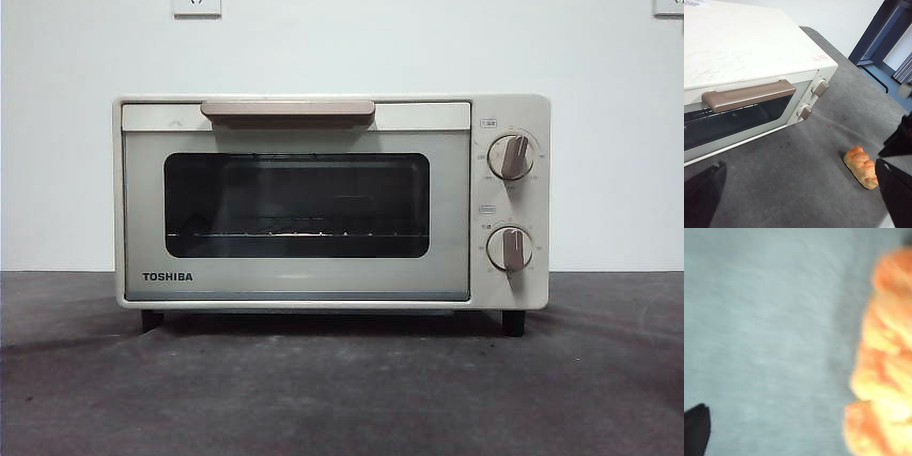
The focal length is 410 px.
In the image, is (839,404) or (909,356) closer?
(909,356)

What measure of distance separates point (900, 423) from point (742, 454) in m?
0.120

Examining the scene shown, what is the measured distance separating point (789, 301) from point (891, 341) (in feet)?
0.253

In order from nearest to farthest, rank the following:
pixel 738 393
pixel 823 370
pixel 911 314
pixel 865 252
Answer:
pixel 911 314, pixel 865 252, pixel 823 370, pixel 738 393

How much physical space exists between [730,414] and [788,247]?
112mm

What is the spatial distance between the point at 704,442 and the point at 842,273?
129 millimetres

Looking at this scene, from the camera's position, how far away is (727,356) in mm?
263

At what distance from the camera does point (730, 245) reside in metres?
0.247

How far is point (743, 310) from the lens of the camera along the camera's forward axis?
0.252 metres

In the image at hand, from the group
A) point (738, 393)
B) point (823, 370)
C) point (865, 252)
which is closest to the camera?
point (865, 252)

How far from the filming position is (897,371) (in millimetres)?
182

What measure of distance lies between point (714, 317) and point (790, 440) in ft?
0.291

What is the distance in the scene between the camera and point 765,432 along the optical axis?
264 millimetres

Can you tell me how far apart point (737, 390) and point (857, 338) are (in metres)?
0.085

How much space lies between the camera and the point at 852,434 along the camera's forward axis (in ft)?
0.705

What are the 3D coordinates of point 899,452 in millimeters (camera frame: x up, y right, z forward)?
(-53, 49, 198)

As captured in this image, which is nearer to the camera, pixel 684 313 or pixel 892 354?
pixel 892 354

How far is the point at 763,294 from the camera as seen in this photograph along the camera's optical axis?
245 millimetres

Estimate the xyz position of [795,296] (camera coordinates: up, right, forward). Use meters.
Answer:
(0.026, -0.001, 0.238)

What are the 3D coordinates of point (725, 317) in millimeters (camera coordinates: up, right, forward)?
(15, -43, 258)

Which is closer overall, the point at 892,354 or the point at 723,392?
the point at 892,354

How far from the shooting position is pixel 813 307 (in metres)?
0.235

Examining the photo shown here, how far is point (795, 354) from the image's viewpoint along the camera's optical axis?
0.246m
